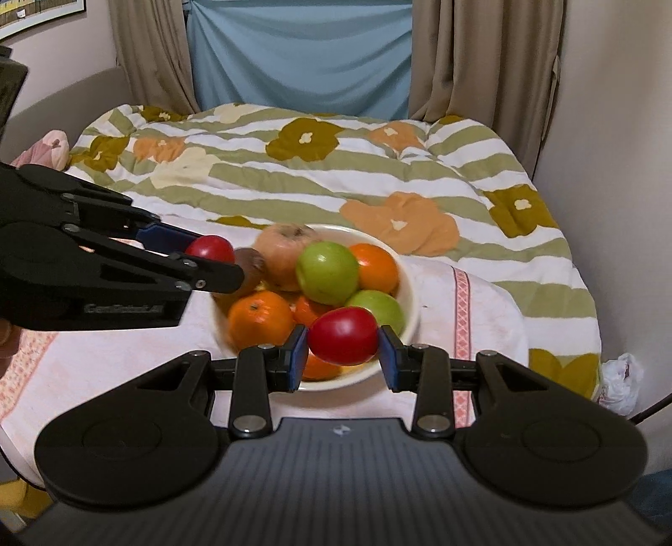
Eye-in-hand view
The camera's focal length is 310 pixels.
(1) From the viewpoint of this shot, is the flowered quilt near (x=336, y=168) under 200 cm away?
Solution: yes
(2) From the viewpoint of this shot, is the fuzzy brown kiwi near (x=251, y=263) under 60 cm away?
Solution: yes
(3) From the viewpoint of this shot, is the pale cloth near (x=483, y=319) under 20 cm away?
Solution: no
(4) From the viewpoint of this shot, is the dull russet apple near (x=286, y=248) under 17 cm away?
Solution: no
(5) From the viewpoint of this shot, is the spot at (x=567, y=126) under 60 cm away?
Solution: no
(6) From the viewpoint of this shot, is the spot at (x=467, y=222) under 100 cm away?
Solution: yes
